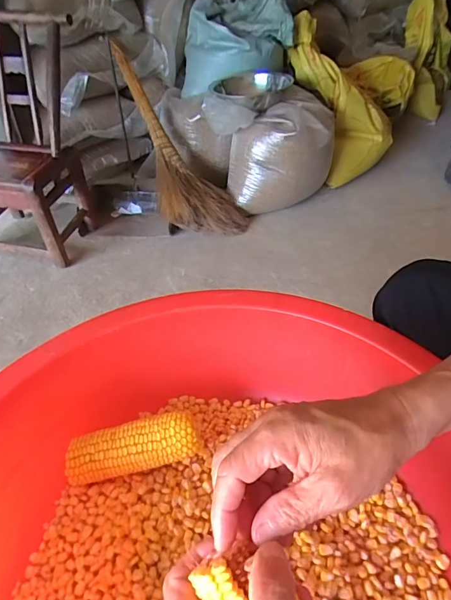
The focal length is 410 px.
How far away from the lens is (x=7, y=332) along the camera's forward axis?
3.557 ft

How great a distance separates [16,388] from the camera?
395 mm

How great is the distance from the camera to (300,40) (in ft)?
5.011

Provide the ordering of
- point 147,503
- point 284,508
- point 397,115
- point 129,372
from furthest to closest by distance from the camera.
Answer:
point 397,115, point 129,372, point 147,503, point 284,508

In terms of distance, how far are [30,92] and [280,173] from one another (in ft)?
2.651

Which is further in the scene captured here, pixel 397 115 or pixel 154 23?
pixel 397 115

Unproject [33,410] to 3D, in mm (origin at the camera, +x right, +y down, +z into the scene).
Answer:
(-194, 112, 413)

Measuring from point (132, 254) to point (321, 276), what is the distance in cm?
61.6

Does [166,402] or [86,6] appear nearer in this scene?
[166,402]

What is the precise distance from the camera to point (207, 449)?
18.10 inches

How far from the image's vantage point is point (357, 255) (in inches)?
53.37

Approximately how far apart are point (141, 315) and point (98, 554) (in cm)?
23.9

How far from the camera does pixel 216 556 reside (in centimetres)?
23.9

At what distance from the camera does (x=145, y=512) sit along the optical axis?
0.412 meters

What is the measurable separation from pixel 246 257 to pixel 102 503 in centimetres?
96.4

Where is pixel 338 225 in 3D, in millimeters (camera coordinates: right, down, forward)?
(412, -271, 1461)

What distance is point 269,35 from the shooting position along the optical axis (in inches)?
56.91

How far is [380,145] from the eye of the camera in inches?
64.71

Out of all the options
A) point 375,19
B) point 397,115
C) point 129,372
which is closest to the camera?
point 129,372

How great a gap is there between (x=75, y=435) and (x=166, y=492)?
0.124 meters

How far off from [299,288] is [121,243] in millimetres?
628

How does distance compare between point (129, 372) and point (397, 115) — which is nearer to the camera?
point (129, 372)

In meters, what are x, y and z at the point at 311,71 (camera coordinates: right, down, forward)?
(0.342, -0.908, 1.591)
